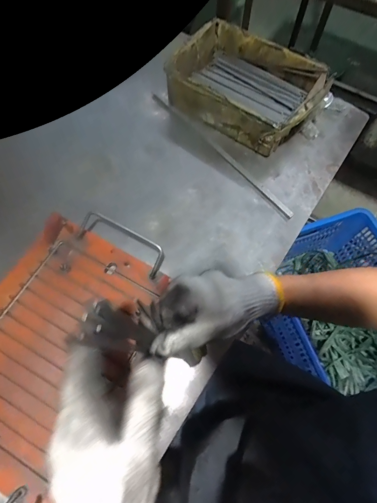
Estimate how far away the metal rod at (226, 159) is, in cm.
52.5
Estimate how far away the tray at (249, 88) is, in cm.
53.5
